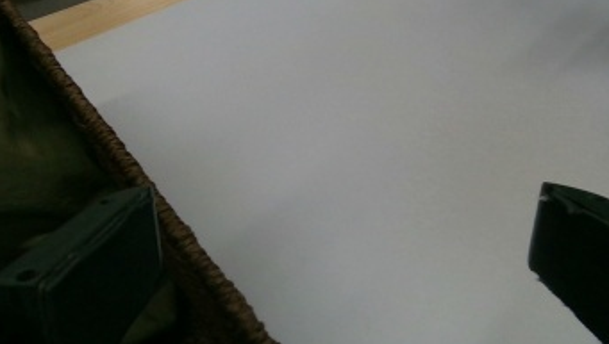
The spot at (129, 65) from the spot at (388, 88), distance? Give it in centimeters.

Around 23.5 cm, point to point.

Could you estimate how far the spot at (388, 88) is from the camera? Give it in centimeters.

Roughly 34.9 cm.

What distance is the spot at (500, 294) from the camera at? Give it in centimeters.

I'd estimate 24.0 cm.

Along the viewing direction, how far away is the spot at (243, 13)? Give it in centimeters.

The camera is 40.6 cm from the spot at (243, 13).

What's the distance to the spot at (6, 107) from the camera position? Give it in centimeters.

Depth: 16.1 cm.

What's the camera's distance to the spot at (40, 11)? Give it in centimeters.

Maybe 140.2 cm.

